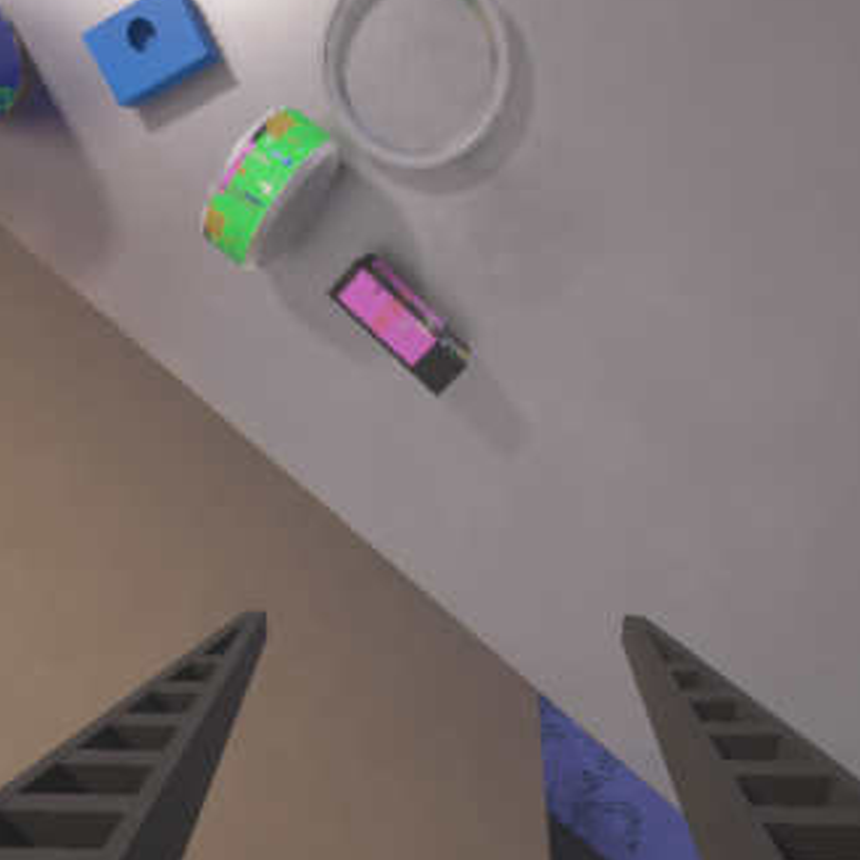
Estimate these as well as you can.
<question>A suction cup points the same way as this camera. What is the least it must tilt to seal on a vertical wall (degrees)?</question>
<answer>~70°</answer>
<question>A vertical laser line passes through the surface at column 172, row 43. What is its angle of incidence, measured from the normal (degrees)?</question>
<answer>~0°</answer>
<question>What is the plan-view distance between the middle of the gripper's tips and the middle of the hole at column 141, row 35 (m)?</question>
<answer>~0.237 m</answer>
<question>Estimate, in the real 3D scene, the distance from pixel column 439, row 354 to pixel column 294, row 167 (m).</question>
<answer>~0.123 m</answer>
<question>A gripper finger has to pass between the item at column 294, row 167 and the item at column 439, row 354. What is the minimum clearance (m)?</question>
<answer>~0.038 m</answer>
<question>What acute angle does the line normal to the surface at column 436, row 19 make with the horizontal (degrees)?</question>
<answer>~90°</answer>
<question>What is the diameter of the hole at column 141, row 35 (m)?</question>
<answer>~0.017 m</answer>
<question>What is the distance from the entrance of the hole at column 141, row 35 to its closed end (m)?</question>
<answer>~0.010 m</answer>
